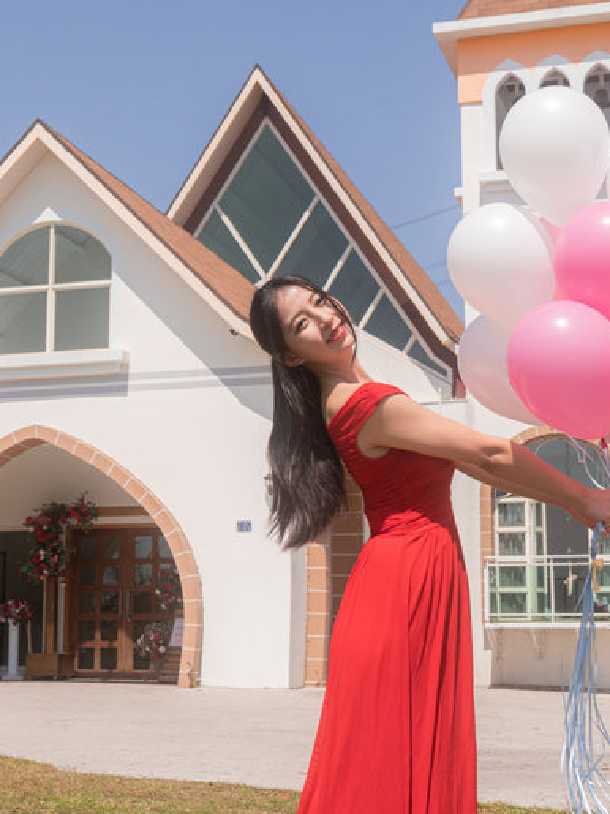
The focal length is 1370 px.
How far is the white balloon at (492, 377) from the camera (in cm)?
395.7
